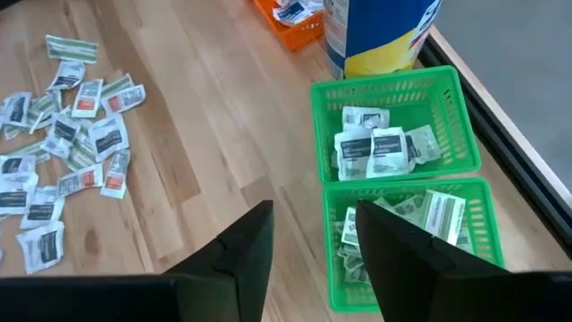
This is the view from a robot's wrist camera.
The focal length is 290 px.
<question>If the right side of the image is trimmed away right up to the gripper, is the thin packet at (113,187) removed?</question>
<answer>no</answer>
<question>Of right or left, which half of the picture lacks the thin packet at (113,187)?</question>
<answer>right</answer>
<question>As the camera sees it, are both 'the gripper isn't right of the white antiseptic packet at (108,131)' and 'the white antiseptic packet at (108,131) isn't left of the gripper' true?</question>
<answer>no</answer>
